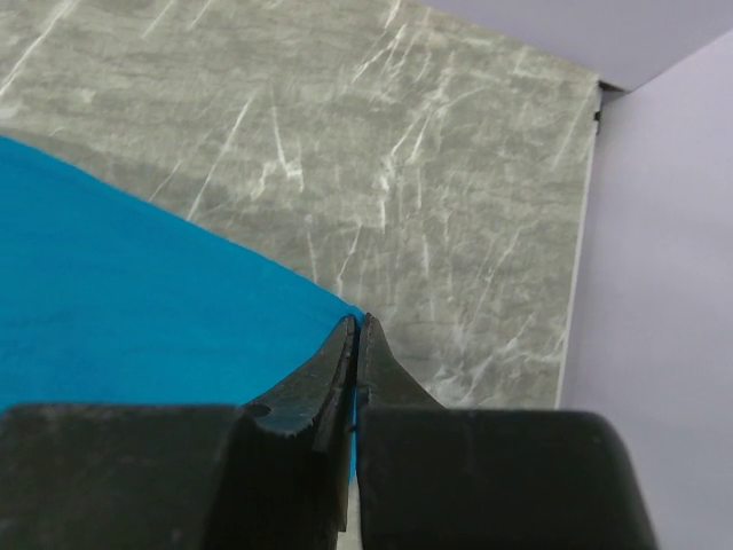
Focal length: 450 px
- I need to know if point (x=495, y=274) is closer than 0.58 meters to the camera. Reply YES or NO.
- YES
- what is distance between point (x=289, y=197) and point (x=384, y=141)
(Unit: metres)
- 0.073 meters
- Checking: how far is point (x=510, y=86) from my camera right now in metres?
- 0.321 meters
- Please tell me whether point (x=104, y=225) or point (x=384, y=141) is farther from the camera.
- Point (x=384, y=141)
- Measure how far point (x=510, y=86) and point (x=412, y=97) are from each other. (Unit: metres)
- 0.076 meters
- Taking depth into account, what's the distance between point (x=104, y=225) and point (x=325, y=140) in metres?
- 0.134 meters
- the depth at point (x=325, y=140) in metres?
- 0.282 meters
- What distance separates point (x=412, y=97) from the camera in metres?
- 0.301 meters
